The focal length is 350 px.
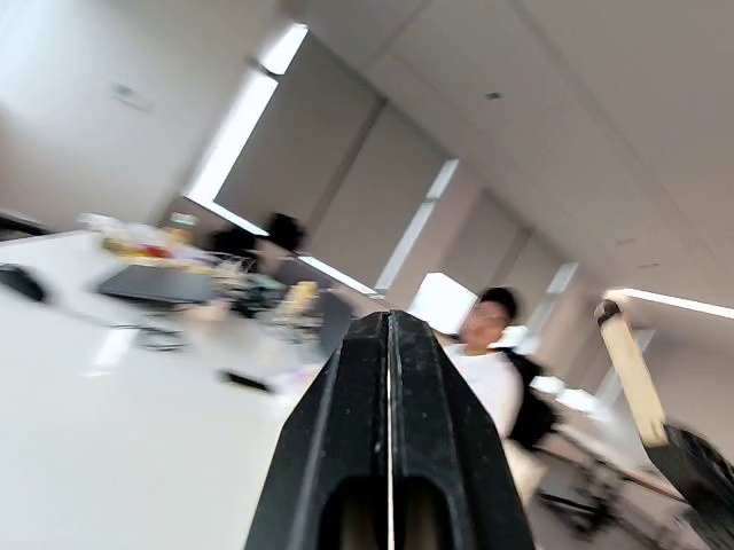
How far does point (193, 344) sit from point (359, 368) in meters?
0.769

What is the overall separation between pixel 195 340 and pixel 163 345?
0.317 feet

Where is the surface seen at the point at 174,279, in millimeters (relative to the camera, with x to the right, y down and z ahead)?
(-541, -48, 922)

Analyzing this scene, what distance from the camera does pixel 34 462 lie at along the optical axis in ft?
1.009

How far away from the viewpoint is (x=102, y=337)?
0.568m

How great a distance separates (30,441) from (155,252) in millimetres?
883

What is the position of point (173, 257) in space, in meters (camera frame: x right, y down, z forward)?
(-0.686, -0.133, 1.163)

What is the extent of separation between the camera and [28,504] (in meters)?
0.270

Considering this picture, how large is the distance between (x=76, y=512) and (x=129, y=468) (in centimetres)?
7.2

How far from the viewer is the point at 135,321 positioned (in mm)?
687

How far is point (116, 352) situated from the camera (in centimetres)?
55.0

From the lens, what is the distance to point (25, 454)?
310mm

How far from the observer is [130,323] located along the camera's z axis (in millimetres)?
664

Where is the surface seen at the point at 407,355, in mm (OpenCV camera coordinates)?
(6, 12, 70)

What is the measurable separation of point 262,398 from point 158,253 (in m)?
0.713

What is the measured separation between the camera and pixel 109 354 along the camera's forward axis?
1.751 feet

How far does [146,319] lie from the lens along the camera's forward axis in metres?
0.719
